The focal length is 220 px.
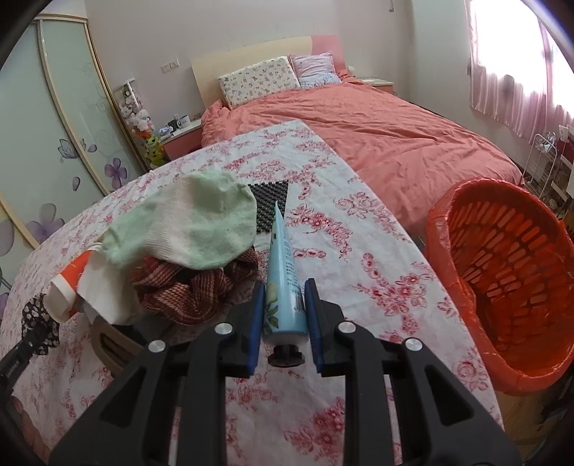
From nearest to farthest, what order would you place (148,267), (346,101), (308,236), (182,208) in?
(148,267) < (182,208) < (308,236) < (346,101)

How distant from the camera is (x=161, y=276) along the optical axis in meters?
0.119

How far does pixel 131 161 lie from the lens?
1.744 m

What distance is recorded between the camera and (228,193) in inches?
6.02

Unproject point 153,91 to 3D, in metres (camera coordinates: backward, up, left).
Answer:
(-1.531, 1.392, 1.293)

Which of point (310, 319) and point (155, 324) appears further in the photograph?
point (155, 324)

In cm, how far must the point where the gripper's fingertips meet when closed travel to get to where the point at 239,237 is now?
4.8

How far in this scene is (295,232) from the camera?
0.196 metres

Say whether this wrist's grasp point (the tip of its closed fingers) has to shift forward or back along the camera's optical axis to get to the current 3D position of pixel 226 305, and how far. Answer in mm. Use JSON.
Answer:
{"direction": "forward", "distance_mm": 29}

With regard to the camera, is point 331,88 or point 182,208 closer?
point 182,208

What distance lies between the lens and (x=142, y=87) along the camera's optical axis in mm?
1452

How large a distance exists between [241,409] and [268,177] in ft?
0.795

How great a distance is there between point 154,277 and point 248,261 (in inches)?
2.81

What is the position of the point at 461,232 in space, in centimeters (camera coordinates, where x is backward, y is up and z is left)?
(-25.6, 0.2, -26.6)

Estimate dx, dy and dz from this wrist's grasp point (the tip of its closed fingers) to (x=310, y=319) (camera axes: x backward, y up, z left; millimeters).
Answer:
(42, 1, -9)

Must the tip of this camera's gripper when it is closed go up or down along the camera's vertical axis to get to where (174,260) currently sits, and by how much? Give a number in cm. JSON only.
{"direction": "up", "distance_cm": 2.1}

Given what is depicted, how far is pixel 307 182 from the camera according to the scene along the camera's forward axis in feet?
0.805

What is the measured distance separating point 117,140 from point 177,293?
2.260m

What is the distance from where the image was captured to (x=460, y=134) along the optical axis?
769 mm

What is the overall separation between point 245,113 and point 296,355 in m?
1.674

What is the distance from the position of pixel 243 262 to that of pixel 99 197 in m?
1.745

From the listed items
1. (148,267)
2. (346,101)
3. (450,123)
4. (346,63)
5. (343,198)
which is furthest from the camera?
(346,63)

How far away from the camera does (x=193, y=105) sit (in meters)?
1.781

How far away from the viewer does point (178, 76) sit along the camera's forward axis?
1524 millimetres

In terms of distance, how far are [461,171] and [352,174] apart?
2.145 feet

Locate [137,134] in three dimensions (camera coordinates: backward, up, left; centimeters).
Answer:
(-162.5, 97.0, 143.2)
